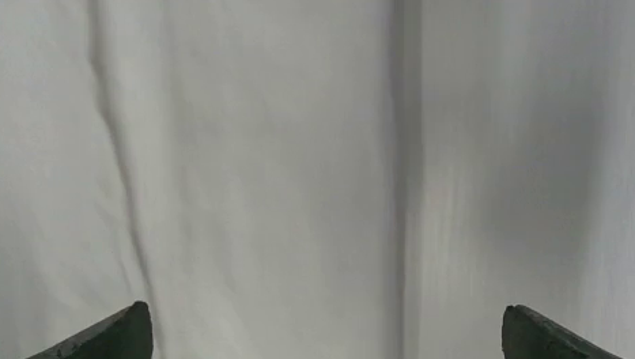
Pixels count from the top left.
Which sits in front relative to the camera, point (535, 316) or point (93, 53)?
Point (535, 316).
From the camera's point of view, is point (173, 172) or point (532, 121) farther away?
Point (173, 172).
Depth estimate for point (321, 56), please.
20.7 cm.
